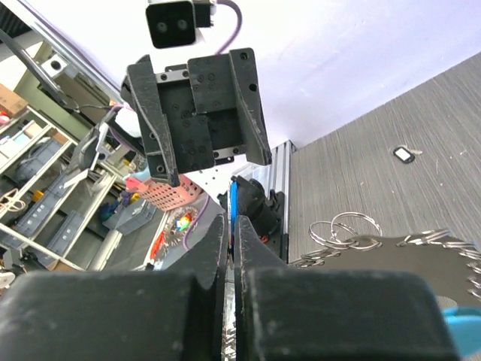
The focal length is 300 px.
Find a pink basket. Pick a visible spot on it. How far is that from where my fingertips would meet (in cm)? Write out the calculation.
Where the fingertips would meet: at (232, 219), depth ≈ 14.9 cm
Pink basket: at (166, 197), depth ≈ 106.7 cm
Ahead = object depth - fingertip depth = 106.7 - 14.9 = 91.8 cm
Right of the fingertips ≈ -25.1 cm
Down from the fingertips ≈ 3.1 cm
Straight-line distance = √(ahead² + right² + down²) = √(91.8² + (-25.1)² + 3.1²) = 95.2 cm
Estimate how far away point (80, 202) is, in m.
4.039
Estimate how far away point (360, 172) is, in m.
0.599
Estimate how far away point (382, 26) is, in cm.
63.4
